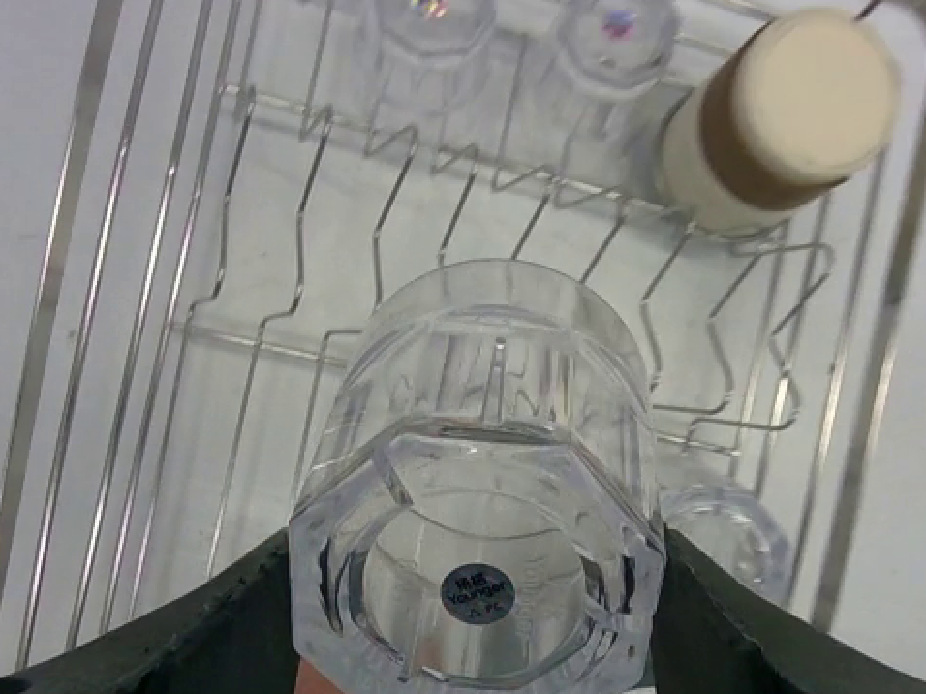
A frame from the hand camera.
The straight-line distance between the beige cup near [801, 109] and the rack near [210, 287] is 27.1 centimetres.
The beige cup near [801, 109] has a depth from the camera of 28.4 centimetres.
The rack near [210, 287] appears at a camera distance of 36.0 centimetres.
